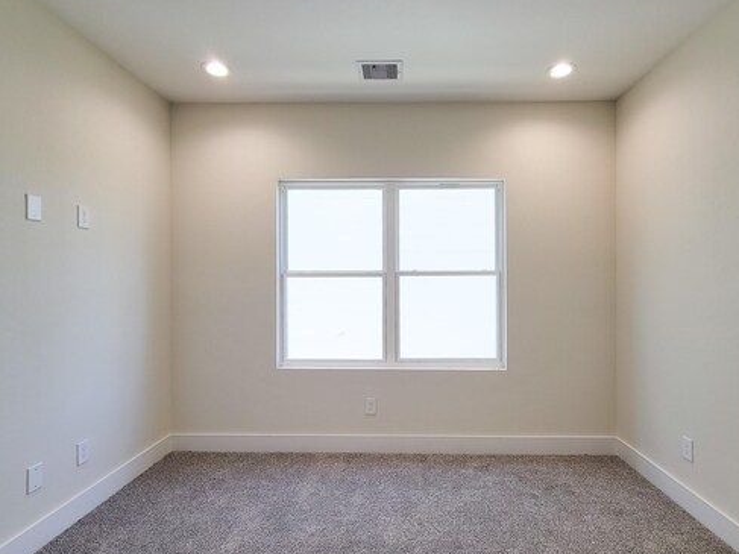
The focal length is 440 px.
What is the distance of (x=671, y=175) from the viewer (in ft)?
8.23

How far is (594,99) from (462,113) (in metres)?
0.94

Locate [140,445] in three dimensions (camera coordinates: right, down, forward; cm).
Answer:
(-153, 114, 293)

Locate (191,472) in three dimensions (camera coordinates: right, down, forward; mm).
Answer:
(-1176, 1308, 2881)

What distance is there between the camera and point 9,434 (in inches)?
76.8

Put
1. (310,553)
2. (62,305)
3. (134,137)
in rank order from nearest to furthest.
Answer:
(310,553) → (62,305) → (134,137)

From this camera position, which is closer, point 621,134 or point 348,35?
point 348,35

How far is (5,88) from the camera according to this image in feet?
6.65

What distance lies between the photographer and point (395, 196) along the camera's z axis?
3.35 m

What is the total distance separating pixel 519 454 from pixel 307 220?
7.71 feet

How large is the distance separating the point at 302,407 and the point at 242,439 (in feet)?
1.66

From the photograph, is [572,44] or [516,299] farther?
[516,299]

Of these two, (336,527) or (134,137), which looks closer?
(336,527)

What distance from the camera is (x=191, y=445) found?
325 cm

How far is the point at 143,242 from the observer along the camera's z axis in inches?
119

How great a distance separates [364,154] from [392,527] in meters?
2.45

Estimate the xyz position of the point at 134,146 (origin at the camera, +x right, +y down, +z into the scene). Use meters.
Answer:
(-1.51, -0.83, 2.94)

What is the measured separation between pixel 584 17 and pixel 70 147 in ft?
8.92

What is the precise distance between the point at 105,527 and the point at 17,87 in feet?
7.06

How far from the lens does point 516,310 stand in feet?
10.3

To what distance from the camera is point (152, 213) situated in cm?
313

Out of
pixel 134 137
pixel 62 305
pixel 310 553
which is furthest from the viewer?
pixel 134 137

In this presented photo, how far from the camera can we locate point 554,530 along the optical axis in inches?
82.0
